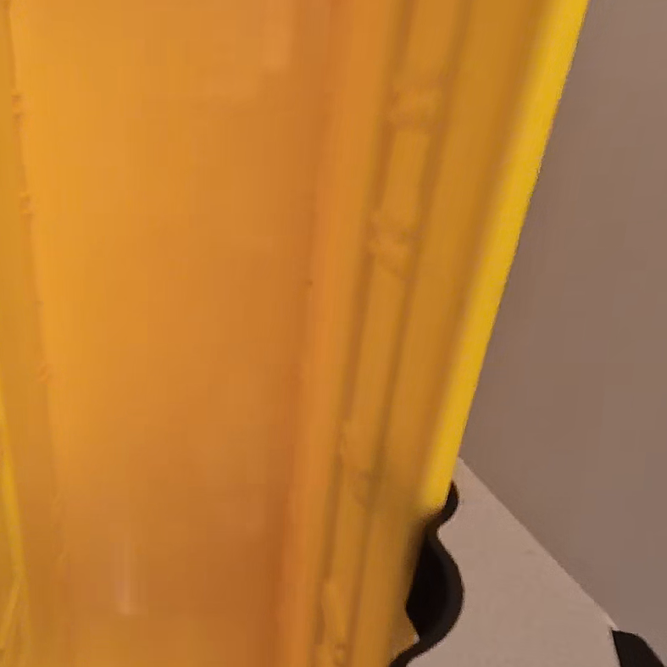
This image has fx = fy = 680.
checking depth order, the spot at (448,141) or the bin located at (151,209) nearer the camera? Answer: The nearer one is the spot at (448,141).
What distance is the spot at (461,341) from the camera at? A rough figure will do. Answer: Looks like 113 mm.
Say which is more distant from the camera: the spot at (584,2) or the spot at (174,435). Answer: It would be the spot at (174,435).
